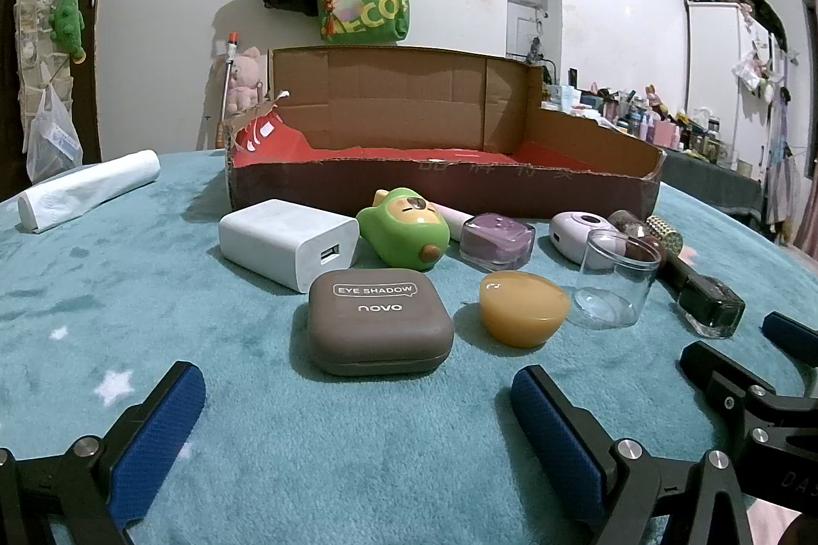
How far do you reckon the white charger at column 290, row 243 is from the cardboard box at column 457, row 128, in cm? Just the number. 39.2
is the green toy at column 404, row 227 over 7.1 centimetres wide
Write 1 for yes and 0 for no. 0
